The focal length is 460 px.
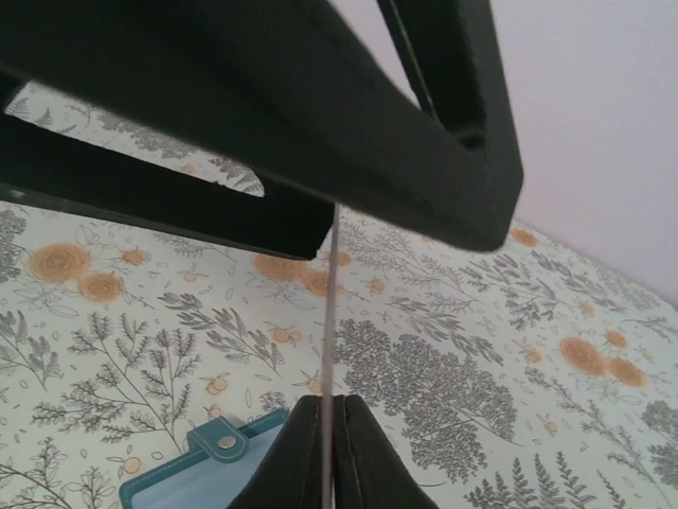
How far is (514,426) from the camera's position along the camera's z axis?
33.4 cm

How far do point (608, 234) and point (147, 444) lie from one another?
0.49 meters

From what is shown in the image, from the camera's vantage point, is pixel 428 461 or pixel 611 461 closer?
pixel 428 461

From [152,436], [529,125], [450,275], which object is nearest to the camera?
[152,436]

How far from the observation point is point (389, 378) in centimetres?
33.9

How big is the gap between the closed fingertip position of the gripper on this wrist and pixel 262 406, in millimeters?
218

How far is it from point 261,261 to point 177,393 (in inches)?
5.48

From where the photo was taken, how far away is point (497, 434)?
32.6cm

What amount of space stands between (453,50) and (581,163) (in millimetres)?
492

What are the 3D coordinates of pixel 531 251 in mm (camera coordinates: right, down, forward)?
(213, -3, 508)

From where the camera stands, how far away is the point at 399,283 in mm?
416

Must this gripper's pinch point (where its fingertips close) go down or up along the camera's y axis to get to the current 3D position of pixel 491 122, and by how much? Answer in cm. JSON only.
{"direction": "up", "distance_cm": 5.3}

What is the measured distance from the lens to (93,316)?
31.4cm

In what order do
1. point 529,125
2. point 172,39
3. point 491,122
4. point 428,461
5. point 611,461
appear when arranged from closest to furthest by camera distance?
point 172,39 → point 491,122 → point 428,461 → point 611,461 → point 529,125

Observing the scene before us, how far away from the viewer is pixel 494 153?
6.4 cm

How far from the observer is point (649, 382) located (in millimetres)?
403

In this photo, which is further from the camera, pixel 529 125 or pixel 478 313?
pixel 529 125

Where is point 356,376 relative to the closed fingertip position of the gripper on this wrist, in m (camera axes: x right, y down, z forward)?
(0.013, 0.055, 0.237)

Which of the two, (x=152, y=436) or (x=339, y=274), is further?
(x=339, y=274)

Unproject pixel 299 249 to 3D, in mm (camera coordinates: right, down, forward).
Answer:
(-8, -1, 96)

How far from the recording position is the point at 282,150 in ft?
0.13

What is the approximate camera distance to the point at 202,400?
0.951 ft

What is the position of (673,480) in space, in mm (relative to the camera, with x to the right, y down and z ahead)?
(244, 165, 334)

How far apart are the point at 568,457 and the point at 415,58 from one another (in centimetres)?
35.2

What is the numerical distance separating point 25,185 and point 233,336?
275mm

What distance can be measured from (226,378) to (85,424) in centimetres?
8.7

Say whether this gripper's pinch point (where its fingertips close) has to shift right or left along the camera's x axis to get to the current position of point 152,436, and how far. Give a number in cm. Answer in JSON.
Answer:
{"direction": "left", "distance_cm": 11.1}
